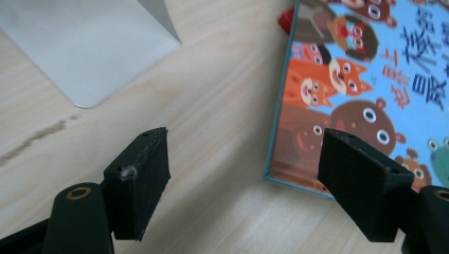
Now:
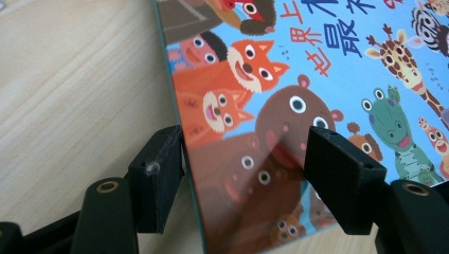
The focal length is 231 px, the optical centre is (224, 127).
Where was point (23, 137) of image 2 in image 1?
[183, 134]
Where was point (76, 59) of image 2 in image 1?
[219, 85]
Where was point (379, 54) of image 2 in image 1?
out of view
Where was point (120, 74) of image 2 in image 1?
[246, 99]
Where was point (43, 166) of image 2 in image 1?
[193, 157]
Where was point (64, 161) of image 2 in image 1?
[205, 156]
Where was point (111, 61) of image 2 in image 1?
[241, 89]
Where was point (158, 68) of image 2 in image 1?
[272, 98]
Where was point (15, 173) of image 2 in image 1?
[176, 158]
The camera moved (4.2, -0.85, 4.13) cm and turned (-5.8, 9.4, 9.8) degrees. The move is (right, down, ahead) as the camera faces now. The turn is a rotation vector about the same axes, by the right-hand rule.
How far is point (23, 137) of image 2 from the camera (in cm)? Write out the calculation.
Same point in image 1: (183, 134)
Lens distortion: small
Without the rotation = (183, 134) rotated by (5.8, -9.4, -9.8) degrees = (142, 121)
Shift in x = 142 − 23 = 119 px
Pixels from centre = 142 − 224 = -82 px
Depth = (focal length × move right − pixels from centre × move ahead) ÷ shift = (231 × 4.2 − (-82) × 4.13) ÷ 119 = (970.2 − (-338.66)) ÷ 119 = 1308.86 ÷ 119 = 11.0 cm
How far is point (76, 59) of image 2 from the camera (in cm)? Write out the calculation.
Same point in image 1: (219, 85)
Lens distortion: small
Without the rotation = (219, 85) rotated by (5.8, -9.4, -9.8) degrees = (171, 64)
Shift in x = 171 − 76 = 95 px
Pixels from centre = 171 − 224 = -53 px
Depth = (focal length × move right − pixels from centre × move ahead) ÷ shift = (231 × 4.2 − (-53) × 4.13) ÷ 95 = (970.2 − (-218.89)) ÷ 95 = 1189.09 ÷ 95 = 12.5 cm
